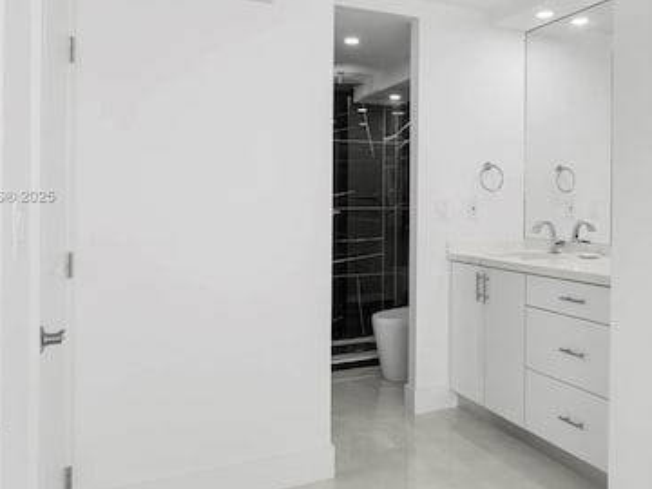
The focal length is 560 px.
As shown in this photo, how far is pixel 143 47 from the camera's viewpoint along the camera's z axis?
2314mm

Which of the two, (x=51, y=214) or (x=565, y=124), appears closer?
(x=51, y=214)

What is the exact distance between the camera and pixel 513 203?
141 inches

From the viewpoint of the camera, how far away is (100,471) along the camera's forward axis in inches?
94.1

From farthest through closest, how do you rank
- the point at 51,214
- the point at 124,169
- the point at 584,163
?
1. the point at 584,163
2. the point at 124,169
3. the point at 51,214

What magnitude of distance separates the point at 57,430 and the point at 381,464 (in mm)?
1463

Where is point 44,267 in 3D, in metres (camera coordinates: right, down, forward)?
(-0.73, 0.05, 1.61)

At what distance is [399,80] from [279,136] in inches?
91.3

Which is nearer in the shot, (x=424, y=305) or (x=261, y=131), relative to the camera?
(x=261, y=131)

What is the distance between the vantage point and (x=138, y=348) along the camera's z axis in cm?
241

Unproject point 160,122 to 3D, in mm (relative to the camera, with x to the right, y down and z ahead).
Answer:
(-664, -505, 2363)

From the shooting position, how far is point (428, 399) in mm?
3489

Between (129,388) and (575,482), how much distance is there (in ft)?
6.54

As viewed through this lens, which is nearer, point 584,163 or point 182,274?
point 182,274

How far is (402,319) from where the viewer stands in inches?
161

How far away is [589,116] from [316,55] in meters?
1.65

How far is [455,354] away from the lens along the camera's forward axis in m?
3.46

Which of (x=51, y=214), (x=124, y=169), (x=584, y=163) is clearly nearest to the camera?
(x=51, y=214)

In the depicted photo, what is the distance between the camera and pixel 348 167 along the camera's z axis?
462 centimetres

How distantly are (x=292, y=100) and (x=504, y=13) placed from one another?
1.69 metres

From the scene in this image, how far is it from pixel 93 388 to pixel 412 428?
1729 mm

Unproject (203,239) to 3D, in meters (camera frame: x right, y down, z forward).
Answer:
(-0.50, -0.03, 2.47)

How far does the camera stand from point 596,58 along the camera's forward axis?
9.70 ft
